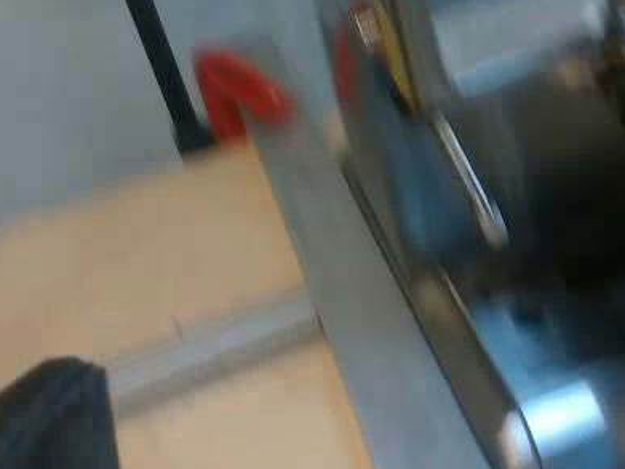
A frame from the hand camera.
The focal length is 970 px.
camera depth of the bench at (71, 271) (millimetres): 758
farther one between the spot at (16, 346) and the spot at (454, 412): spot at (16, 346)
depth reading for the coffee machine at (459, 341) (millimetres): 522
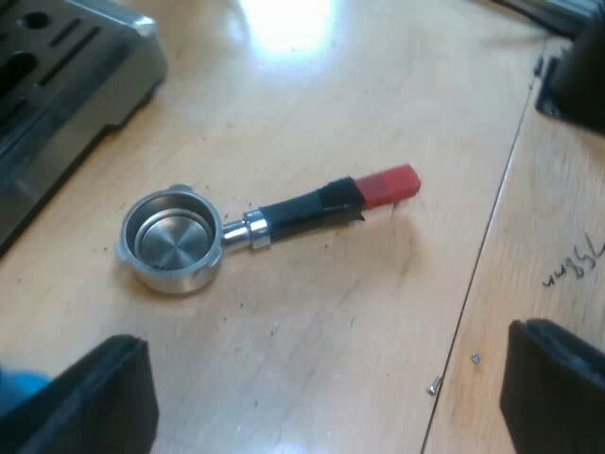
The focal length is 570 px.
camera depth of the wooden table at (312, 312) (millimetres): 373
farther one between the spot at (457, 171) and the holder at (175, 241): spot at (457, 171)
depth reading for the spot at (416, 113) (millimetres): 482
